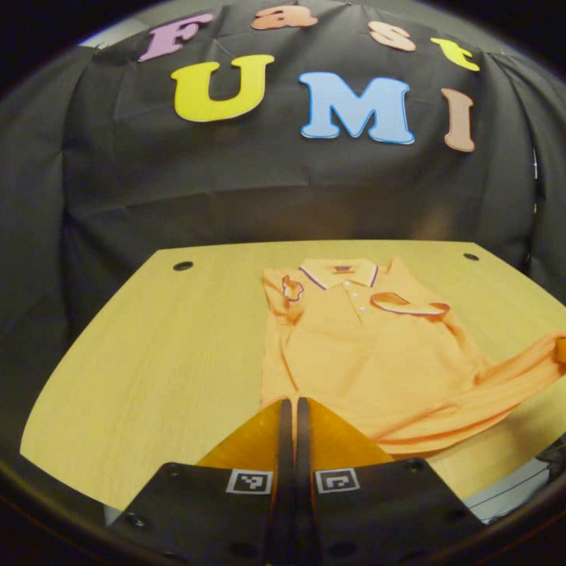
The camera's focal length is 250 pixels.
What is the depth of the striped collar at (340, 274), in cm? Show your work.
Physical size ≈ 16.8 cm
Edge pixels: (305, 274), (376, 274)
Size in the image = 376 - 305 = 71 px
Distance from the camera = focal length · physical size / size in the image = 250 · 16.8 / 71 = 59.2 cm
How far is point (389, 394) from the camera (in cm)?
27.6
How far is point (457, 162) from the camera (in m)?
0.653
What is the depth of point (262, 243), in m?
0.791
